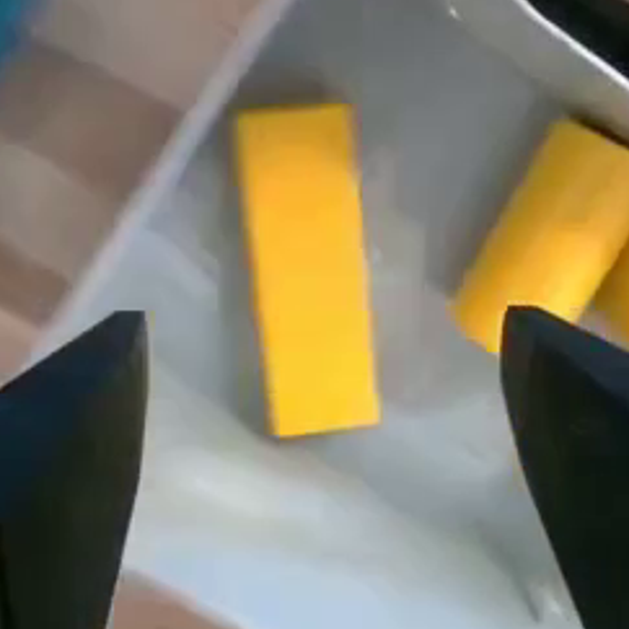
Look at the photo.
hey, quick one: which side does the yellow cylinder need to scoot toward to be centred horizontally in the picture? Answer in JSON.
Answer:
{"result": "left"}
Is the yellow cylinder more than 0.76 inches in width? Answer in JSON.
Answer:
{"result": true}
